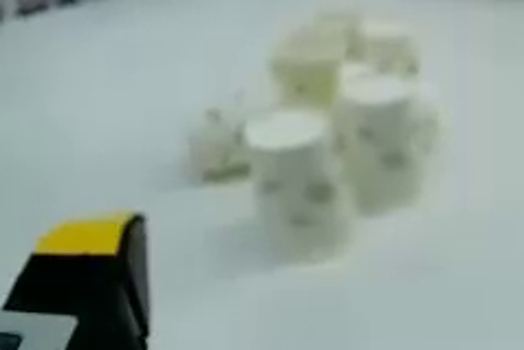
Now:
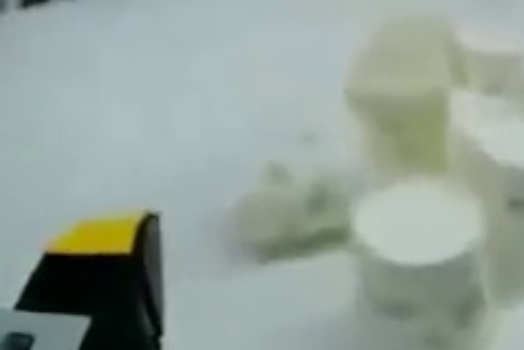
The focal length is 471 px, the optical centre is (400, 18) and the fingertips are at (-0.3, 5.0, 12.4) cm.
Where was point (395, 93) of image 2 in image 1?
[300, 62]
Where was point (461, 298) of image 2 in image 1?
[308, 183]
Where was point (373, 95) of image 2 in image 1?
[285, 64]
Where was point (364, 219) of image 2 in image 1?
[249, 130]
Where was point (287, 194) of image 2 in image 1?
[218, 132]
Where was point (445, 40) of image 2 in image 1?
[350, 28]
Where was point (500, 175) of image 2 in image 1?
[354, 111]
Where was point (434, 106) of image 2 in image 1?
[329, 74]
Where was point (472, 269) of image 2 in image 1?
[314, 161]
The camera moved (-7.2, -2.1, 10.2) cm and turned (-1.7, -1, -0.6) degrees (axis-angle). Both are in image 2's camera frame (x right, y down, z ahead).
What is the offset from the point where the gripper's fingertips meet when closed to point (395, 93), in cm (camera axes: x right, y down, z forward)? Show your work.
Same point in image 1: (300, 62)
Lens distortion: small
Corrected for the turn = (300, 62) rotated by (1.7, 1, 0.6) degrees = (308, 47)
Parallax in x = 308 - 395 = -87 px
Pixels from centre = 308 - 400 = -92 px
Depth = (focal length * move right - pixels from centre * move ahead) / parallax = (471 * (-7.2) - (-92) * 10.2) / (-87) = (-3391.2 - (-938.4)) / (-87) = -2452.8 / (-87) = 28.2 cm
Right of the camera = (x - centre x) * depth / focal length = (395 - 400) * 28.2 / 471 = -0.3 cm
Down from the camera = (y - centre y) * depth / focal length = (93 - 18) * 28.2 / 471 = 4.5 cm
From the fingertips = (right, down, depth) - fingertips = (-0.3, 4.5, 28.2) - (-0.3, 5.0, 12.4) = (0.0, -0.5, 15.8) cm
Would closing now pinch that exact spot? no
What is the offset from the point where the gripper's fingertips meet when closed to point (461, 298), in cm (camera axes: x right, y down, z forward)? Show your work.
Same point in image 1: (308, 183)
Lens distortion: too large to triangulate
Depth by eye: about 15.7 cm
Right of the camera: about 2.3 cm
Down from the camera: about 10.8 cm
From the fingertips = (right, down, depth) - fingertips = (2.3, 10.8, 15.7) - (-0.3, 5.0, 12.4) = (2.6, 5.8, 3.3) cm
Would closing now pinch that exact spot? no
